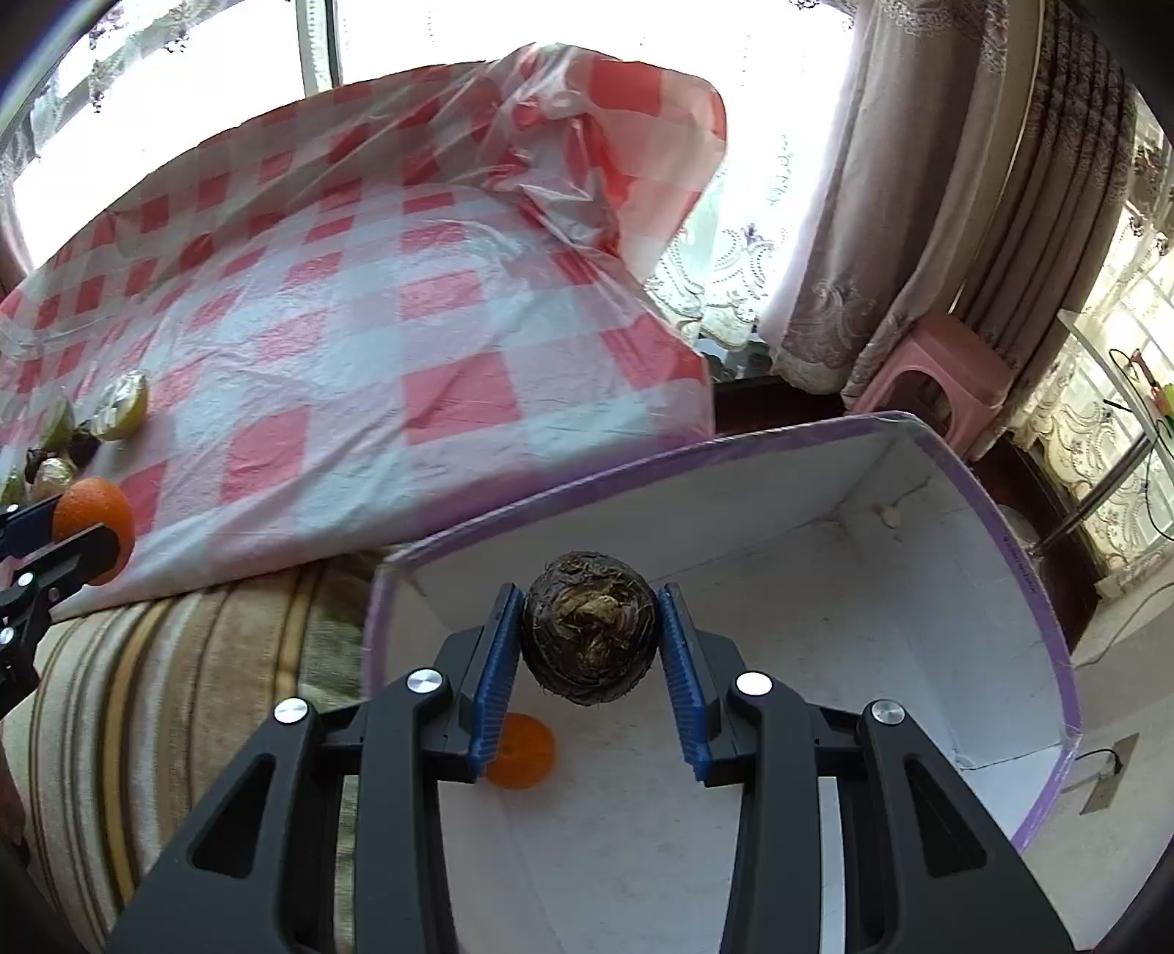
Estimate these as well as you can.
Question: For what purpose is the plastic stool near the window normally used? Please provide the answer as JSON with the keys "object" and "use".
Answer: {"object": "plastic stool", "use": "sitting on"}

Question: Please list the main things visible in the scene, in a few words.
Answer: Box, oranges, brown round item, grippers, checked cover, curtains, stool.

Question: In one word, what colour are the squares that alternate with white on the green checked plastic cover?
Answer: Red

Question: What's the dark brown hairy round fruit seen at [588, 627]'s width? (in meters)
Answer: 0.035 metres

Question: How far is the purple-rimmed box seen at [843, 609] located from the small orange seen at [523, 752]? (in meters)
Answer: 0.227 metres

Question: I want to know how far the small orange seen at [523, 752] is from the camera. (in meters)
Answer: 0.190 metres

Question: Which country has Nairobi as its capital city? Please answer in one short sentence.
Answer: Nairobi is the capital city of Kenya.

